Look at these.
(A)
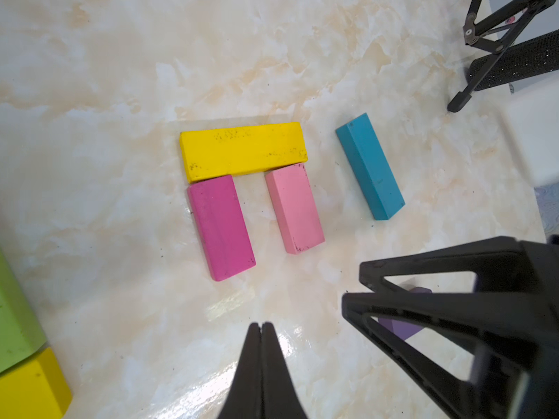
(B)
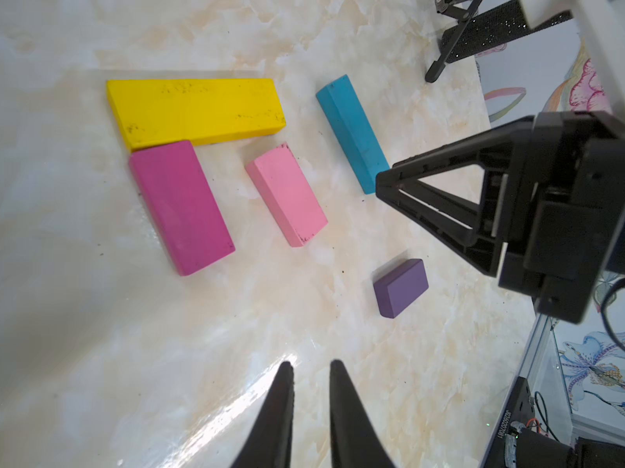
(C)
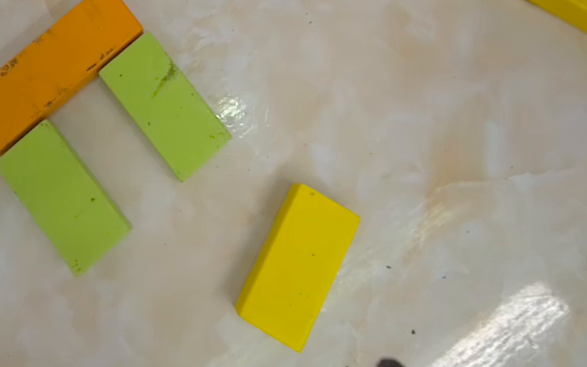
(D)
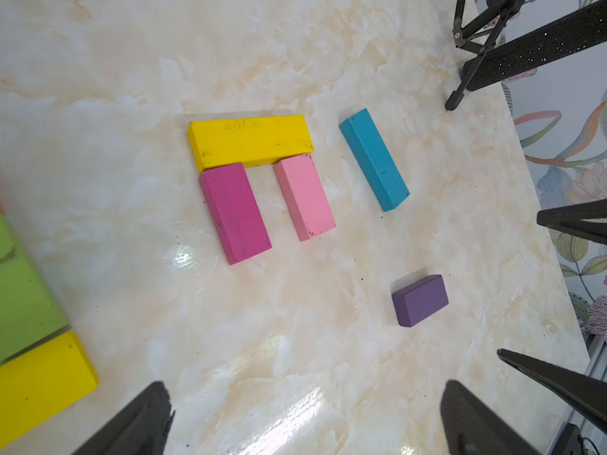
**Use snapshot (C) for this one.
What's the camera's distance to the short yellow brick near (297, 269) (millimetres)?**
224 mm

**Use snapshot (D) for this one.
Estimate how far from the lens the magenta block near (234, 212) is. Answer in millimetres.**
194 mm

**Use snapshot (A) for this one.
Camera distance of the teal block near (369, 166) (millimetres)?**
212 mm

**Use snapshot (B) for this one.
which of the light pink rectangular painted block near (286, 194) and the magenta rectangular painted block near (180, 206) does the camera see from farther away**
the light pink rectangular painted block

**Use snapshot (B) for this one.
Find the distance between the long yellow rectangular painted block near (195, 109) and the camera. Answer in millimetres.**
136 mm

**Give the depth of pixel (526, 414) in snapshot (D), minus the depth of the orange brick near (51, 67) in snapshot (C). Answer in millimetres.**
150 mm

